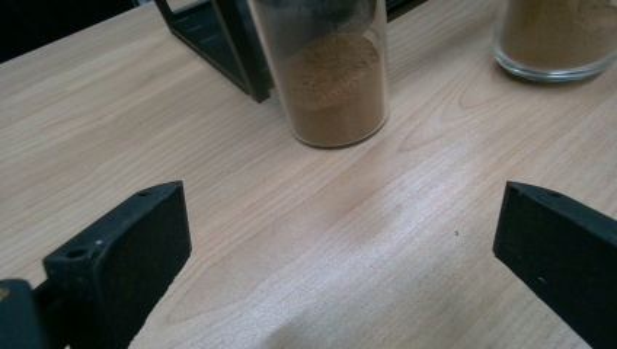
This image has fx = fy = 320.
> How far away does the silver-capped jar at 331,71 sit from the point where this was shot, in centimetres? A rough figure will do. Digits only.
13
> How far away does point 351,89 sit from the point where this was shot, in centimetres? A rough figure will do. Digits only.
14
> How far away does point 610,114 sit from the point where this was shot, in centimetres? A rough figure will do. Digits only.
14
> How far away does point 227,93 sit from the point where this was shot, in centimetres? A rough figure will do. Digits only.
22
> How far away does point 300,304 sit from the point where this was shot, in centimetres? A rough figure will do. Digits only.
11
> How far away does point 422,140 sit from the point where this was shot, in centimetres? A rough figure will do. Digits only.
15
